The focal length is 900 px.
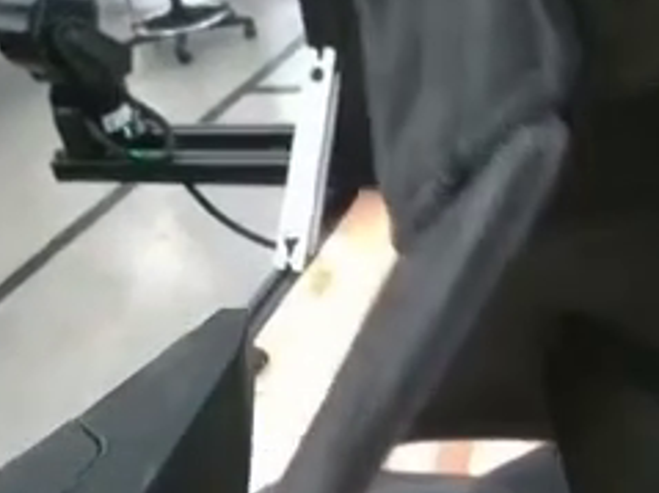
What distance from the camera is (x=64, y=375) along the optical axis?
198.8 centimetres

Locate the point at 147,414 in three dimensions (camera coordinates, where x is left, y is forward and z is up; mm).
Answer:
(15, 77, -14)

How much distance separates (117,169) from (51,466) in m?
0.69

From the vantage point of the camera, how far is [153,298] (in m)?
2.21

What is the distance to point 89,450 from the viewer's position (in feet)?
0.23

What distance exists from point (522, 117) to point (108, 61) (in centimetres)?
67.8

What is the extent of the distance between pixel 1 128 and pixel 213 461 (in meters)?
3.72

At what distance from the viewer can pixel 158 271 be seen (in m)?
2.33

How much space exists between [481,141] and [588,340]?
2.8 centimetres

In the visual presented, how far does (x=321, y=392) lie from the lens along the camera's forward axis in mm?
458

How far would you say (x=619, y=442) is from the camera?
0.286 feet

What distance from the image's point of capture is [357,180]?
2.084 feet

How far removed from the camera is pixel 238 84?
136.49 inches

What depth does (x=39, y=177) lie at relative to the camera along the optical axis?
3.02 metres

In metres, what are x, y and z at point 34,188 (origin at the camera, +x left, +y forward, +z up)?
(0.977, 2.953, 0.194)

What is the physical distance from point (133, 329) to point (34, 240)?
66.9cm

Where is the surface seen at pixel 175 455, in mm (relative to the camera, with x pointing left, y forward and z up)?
(12, 70, -16)
